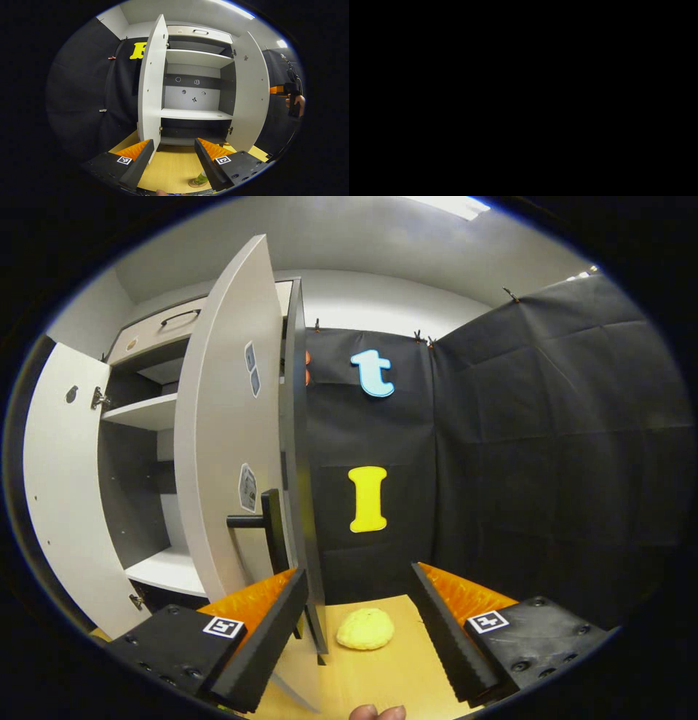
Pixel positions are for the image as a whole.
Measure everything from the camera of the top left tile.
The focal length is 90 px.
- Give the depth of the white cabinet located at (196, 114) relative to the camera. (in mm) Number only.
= 553
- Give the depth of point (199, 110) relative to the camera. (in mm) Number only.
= 699
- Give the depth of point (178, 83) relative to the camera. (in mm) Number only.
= 726
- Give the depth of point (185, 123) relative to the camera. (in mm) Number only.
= 715
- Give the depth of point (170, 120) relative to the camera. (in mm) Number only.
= 718
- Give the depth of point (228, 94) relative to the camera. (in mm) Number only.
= 560
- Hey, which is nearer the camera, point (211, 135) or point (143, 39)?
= point (211, 135)
